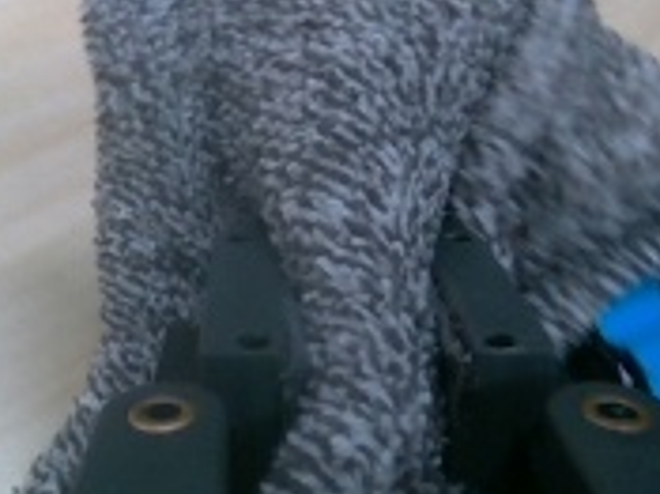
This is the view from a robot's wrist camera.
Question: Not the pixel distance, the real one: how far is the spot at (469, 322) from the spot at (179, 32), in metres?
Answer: 0.056m

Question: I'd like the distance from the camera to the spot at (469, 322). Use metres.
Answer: 0.080m

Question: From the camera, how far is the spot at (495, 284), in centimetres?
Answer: 8.7cm

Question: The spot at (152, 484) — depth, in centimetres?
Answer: 6.2cm

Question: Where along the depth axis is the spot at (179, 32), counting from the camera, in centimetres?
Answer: 10.7cm

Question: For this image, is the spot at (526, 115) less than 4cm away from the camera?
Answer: No

